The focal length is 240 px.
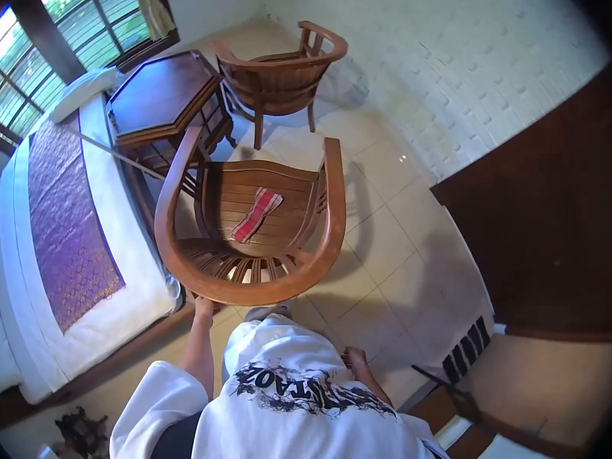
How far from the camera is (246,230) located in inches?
37.45

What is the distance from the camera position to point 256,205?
38.85 inches

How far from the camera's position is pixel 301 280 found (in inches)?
22.78

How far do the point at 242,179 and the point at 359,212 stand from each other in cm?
76.9

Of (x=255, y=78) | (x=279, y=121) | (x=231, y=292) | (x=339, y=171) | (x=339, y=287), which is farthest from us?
(x=279, y=121)

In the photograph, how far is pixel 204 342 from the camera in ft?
1.501

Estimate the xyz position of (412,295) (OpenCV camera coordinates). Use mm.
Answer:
(695, 421, 1372)

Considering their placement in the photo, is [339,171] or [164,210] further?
[339,171]

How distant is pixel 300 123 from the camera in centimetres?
155.7

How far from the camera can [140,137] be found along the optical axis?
76.0cm

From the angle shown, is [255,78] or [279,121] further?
[279,121]

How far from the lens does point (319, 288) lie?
133.7 centimetres

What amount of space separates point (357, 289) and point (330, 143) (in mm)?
908

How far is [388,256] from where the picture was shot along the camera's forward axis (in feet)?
4.616

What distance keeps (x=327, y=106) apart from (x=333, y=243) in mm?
1274

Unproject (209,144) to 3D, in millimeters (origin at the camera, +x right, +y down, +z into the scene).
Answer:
(-479, -433, 1058)

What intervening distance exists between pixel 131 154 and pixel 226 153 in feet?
2.055

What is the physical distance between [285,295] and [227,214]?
21.54 inches

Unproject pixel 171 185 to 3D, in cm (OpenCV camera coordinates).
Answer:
(-41.7, -13.8, 63.6)

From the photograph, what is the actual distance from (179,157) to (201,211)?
10.34 inches

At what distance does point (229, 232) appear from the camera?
0.967m

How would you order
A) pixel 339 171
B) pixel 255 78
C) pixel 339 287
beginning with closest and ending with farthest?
pixel 339 171, pixel 255 78, pixel 339 287

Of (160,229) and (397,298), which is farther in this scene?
(397,298)
